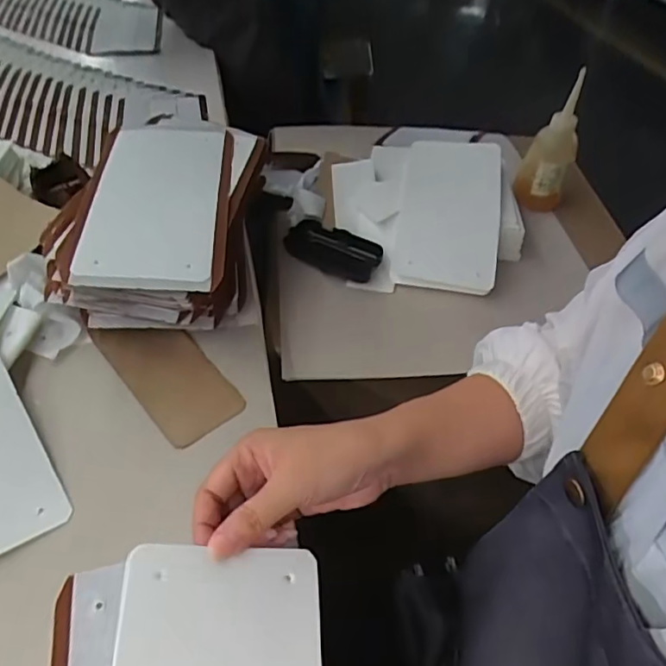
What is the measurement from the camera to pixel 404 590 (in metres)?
0.54

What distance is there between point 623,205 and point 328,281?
0.52 m

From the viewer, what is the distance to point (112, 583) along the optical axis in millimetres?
380

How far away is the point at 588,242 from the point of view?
0.85 meters

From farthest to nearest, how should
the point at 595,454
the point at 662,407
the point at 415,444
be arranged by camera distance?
1. the point at 415,444
2. the point at 595,454
3. the point at 662,407

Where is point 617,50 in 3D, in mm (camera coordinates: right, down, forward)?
(376, -374, 760)

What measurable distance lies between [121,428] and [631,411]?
1.205 feet

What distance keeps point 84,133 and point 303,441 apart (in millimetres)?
604

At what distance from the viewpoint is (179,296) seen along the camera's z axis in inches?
18.47

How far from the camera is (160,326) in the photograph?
0.51 metres

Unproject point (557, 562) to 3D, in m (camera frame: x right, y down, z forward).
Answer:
(0.111, 0.113, 0.284)

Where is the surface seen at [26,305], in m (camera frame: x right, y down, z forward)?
(-0.275, -0.024, 0.515)

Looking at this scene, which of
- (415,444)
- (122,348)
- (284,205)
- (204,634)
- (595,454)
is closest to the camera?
(595,454)

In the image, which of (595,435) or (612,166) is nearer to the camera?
(595,435)

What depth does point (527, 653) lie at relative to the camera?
0.965ft

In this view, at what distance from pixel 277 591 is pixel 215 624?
0.130 ft

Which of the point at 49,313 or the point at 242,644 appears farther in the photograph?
the point at 49,313

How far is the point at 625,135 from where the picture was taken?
31.75 inches

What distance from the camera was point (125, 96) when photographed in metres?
0.84

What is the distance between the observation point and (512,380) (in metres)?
0.43

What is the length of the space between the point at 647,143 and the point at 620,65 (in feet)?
0.48

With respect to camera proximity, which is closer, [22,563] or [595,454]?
[595,454]

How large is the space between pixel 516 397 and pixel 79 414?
343mm
